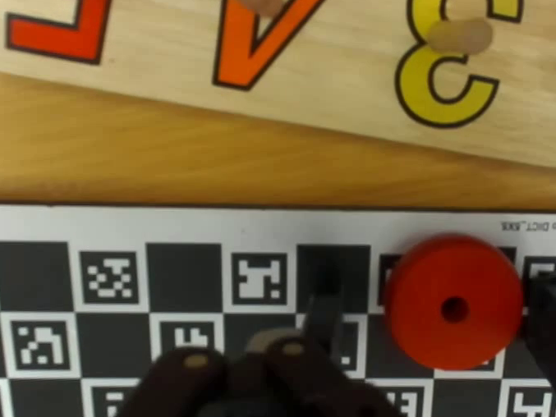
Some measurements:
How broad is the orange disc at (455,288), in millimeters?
36 millimeters
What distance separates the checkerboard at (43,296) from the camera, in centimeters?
16.3 centimeters
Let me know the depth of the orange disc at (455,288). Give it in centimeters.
15.6 centimeters
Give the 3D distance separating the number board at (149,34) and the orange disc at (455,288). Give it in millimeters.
97 millimeters
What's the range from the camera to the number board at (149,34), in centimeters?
13.9 centimeters
